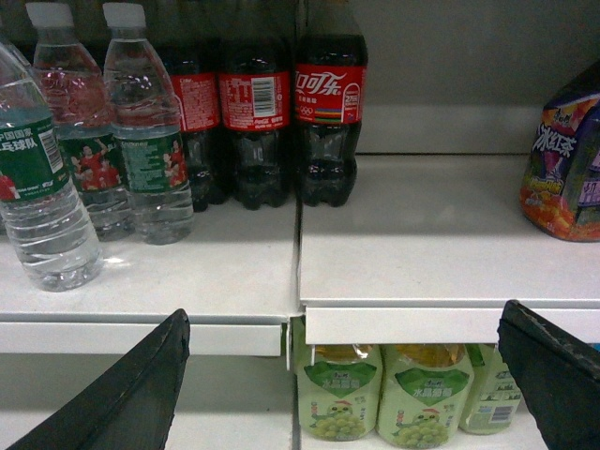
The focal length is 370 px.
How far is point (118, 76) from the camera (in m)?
0.324
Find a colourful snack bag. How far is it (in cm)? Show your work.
Location: (562, 169)
Opposite edges: (559, 92), (559, 238)
Size in pixels = 238 − 92 = 146 px
Physical size ≈ 15.0 cm
Distance = focal length × physical size / size in pixels = 370 × 15.0 / 146 = 38.0 cm
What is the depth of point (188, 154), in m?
0.419
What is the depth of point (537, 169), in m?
0.402
